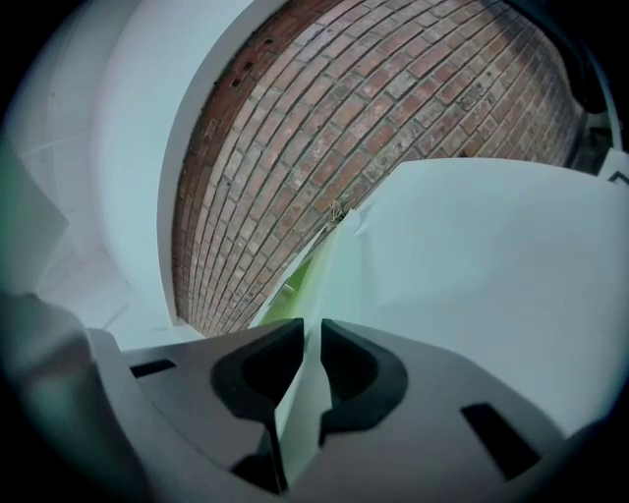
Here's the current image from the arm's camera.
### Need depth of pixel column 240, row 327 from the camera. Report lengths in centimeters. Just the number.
102.2

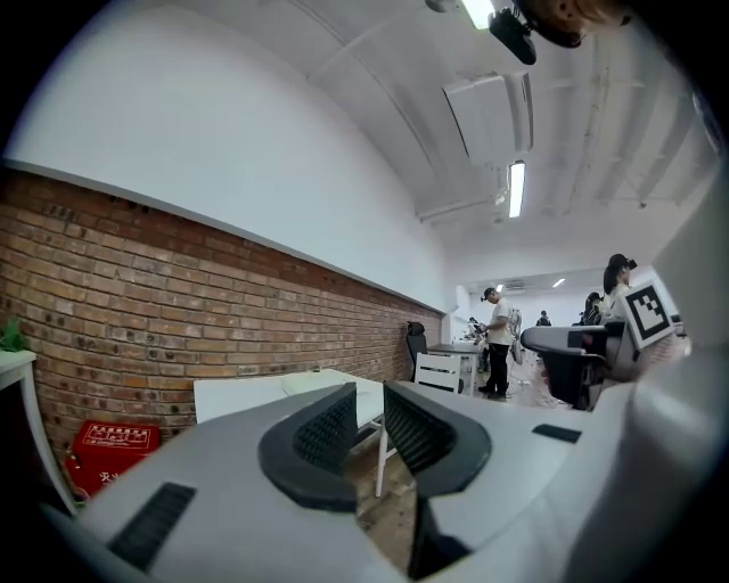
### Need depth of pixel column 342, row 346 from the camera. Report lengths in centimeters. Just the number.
124.0

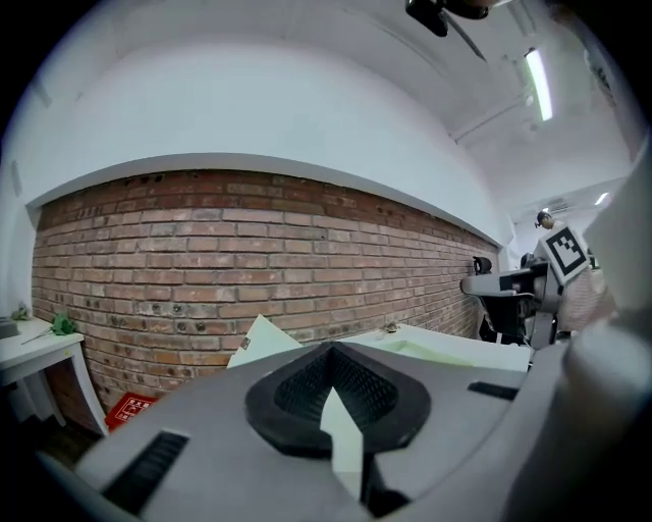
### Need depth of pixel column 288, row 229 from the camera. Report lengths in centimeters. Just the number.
59.4

